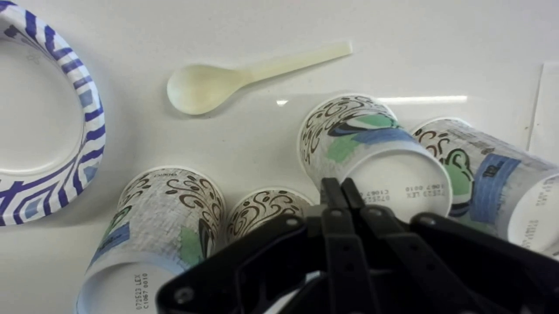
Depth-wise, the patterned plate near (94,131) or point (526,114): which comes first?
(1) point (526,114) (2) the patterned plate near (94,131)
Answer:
(2) the patterned plate near (94,131)
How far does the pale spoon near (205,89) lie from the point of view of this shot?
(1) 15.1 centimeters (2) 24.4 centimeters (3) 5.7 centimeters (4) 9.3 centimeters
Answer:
(2) 24.4 centimeters
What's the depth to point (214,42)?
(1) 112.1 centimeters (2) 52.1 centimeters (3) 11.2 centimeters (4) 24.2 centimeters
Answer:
(4) 24.2 centimeters
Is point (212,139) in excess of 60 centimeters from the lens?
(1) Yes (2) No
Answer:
(2) No
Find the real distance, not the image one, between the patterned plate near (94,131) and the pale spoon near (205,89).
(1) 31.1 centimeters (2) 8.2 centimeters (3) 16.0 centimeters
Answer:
(2) 8.2 centimeters
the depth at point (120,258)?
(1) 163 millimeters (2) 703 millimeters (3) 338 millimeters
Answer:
(1) 163 millimeters
